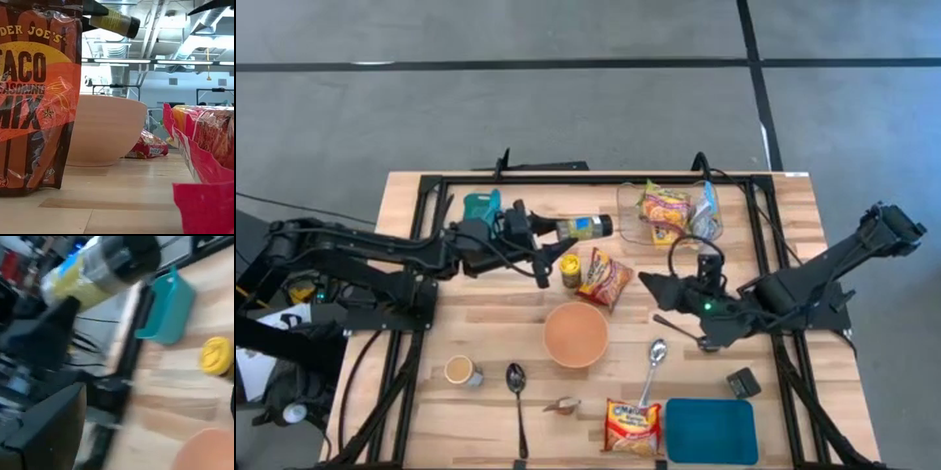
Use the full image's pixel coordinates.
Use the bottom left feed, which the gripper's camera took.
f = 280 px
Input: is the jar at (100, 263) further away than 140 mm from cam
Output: Yes.
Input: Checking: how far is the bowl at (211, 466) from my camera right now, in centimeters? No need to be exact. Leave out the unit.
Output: 36
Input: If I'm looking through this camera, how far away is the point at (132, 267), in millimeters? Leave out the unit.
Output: 186
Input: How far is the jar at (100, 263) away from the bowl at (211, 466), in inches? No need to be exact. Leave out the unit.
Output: 12
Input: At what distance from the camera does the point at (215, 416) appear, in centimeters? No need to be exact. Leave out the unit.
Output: 43
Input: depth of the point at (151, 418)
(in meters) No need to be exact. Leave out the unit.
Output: 0.57
